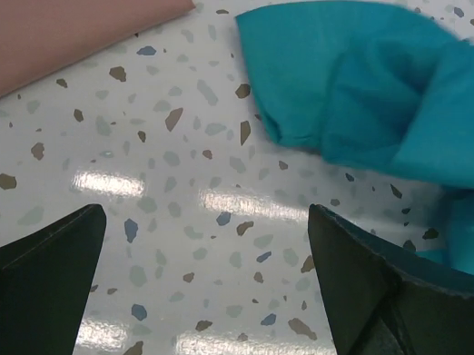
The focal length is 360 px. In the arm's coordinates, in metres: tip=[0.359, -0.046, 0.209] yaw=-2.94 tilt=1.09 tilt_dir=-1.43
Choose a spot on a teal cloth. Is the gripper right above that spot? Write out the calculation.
Teal cloth: pixel (369, 84)
Where the gripper would land: (190, 228)
Gap right in the picture ≈ 0.168 m
Gap up in the picture ≈ 0.135 m
Picture right, in the arm's axes = (cos(yaw), sin(yaw)) = (cos(-2.94), sin(-2.94)) = (-0.980, -0.200)
Picture up, in the arm's axes = (-sin(yaw), cos(yaw)) = (0.200, -0.980)
Move = gap right * picture right + gap up * picture up = 0.168 * (-0.980, -0.200) + 0.135 * (0.200, -0.980) = (-0.138, -0.166) m
Goal = tip + move = (0.359, -0.046) + (-0.138, -0.166) = (0.221, -0.212) m
Distance to move = sqrt((-0.138)^2 + (-0.166)^2) = 0.216 m
Lined up (within 0.02 m)? 0.216 >= 0.02, so no
